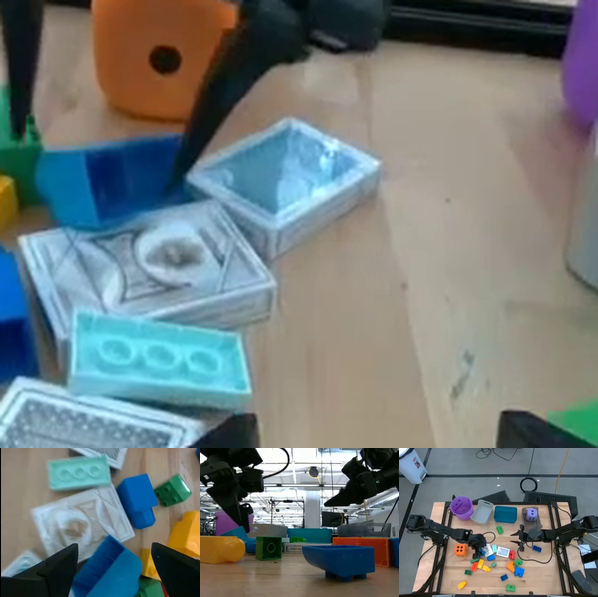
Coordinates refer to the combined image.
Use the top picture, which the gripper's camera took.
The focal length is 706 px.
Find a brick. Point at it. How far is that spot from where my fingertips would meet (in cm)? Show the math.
Where the fingertips would meet: pixel (377, 437), depth ≈ 10.9 cm
Brick: pixel (98, 182), depth ≈ 30.1 cm
Ahead = object depth - fingertip depth = 30.1 - 10.9 = 19.2 cm
Right of the fingertips ≈ -10.1 cm
Down from the fingertips ≈ -7.7 cm
Straight-line distance = sqrt(ahead^2 + right^2 + down^2) = sqrt(19.2^2 + (-10.1)^2 + (-7.7)^2) = 23.0 cm
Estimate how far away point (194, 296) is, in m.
0.28
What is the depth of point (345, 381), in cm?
28.3
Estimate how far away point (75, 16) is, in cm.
51.1
